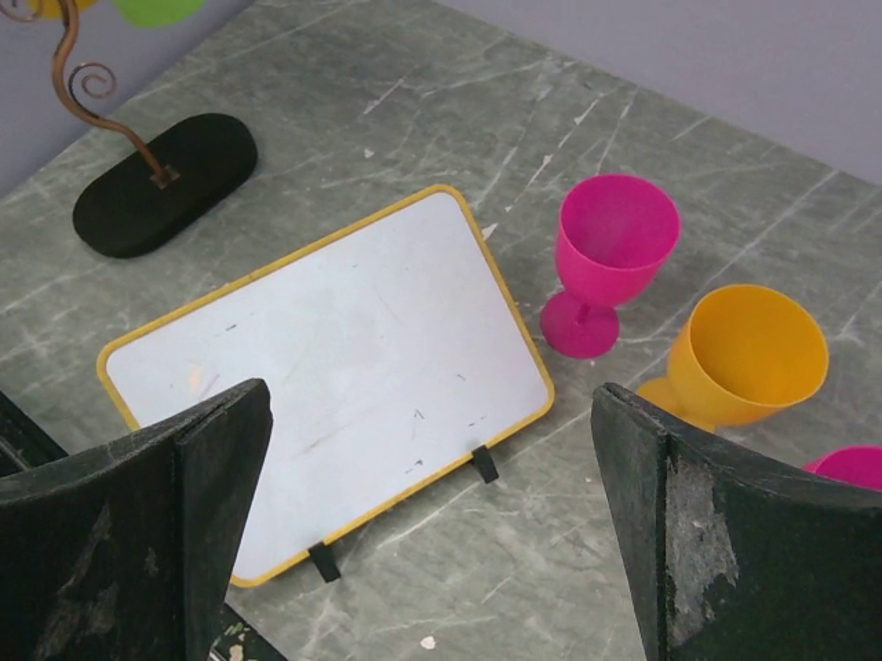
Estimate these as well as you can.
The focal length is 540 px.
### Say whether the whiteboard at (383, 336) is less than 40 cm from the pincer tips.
yes

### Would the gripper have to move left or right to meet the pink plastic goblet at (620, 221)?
Right, judging by the image.

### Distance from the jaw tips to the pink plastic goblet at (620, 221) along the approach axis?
Approx. 25 cm.

